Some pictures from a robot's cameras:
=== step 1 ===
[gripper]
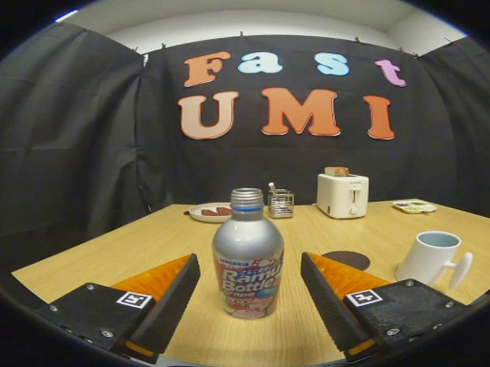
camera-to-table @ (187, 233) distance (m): 0.582
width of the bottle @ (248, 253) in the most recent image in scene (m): 0.068
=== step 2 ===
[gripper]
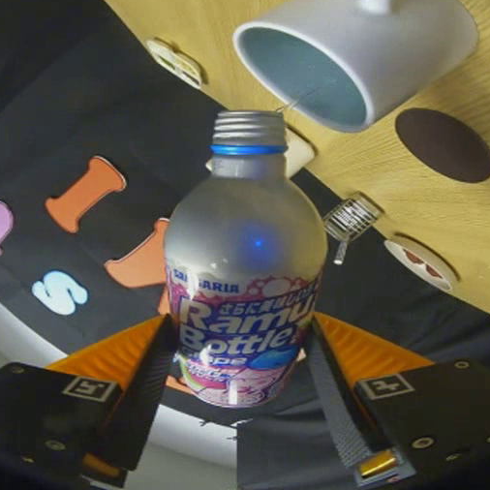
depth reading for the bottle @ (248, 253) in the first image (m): 0.178
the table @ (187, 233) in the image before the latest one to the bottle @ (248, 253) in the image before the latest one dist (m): 0.447
